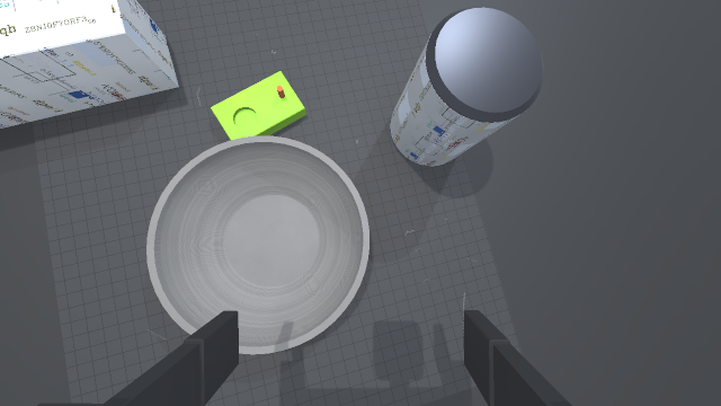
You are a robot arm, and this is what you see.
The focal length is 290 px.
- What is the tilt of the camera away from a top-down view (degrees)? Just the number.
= 9
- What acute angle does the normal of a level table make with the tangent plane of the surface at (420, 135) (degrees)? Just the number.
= 0
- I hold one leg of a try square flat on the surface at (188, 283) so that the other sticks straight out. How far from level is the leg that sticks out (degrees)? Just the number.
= 41
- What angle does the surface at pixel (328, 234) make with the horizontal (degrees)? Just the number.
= 36
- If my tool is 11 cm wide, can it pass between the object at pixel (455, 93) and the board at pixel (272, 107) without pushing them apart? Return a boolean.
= false
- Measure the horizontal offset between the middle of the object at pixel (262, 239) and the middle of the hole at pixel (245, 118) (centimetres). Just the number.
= 11
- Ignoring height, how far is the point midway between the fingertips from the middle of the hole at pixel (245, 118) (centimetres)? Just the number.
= 17
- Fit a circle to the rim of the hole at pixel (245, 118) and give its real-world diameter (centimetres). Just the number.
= 2
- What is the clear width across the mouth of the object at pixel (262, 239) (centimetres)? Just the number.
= 15
